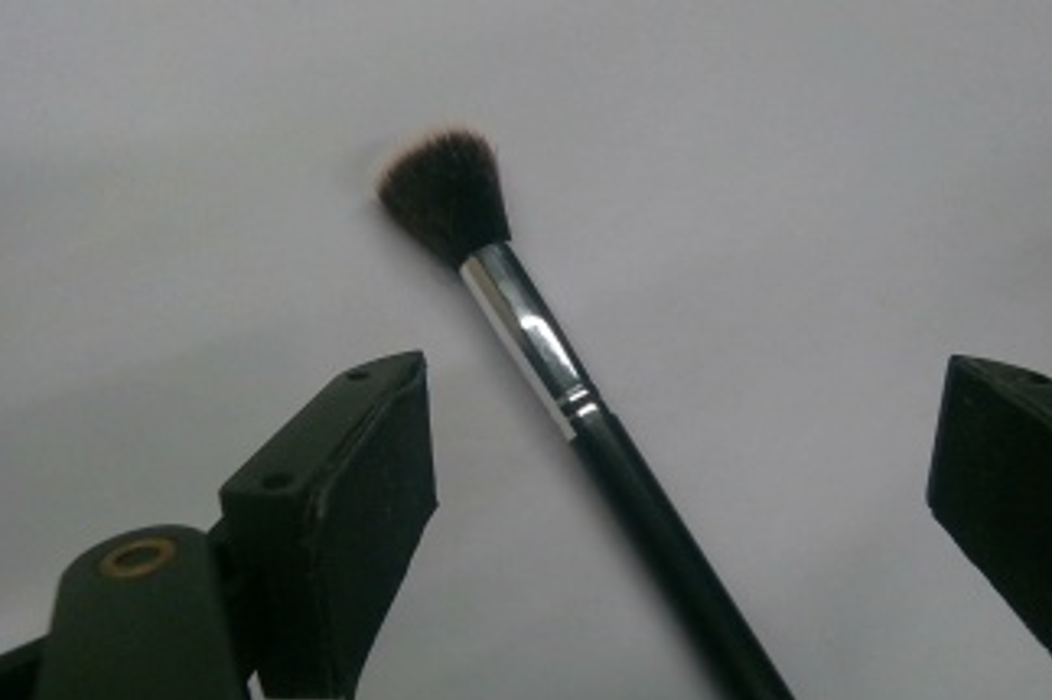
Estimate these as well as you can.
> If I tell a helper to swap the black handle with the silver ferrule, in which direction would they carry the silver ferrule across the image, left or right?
right
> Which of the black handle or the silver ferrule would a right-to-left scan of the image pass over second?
the silver ferrule
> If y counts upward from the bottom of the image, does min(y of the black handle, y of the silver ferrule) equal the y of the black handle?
yes
